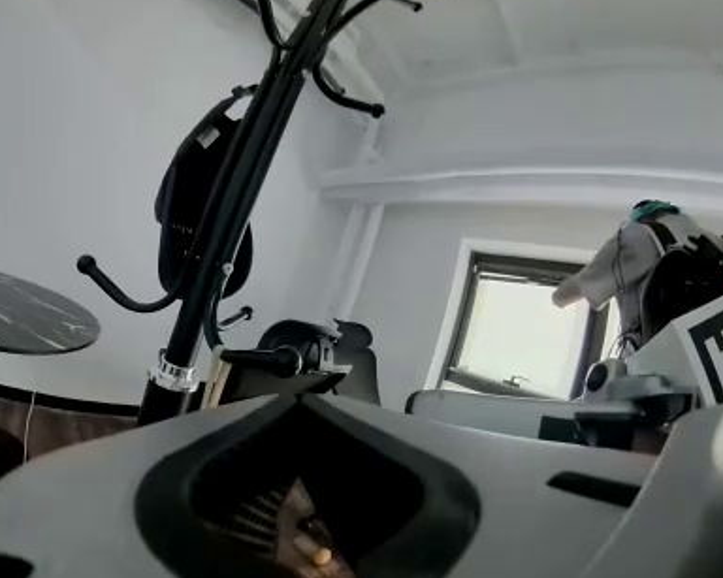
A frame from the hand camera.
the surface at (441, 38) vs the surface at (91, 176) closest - The surface at (91, 176).
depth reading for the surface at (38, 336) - 49.8 centimetres.
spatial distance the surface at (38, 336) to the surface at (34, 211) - 80.2 centimetres.
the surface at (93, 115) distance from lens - 86.3 centimetres.
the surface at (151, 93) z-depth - 107.3 centimetres.
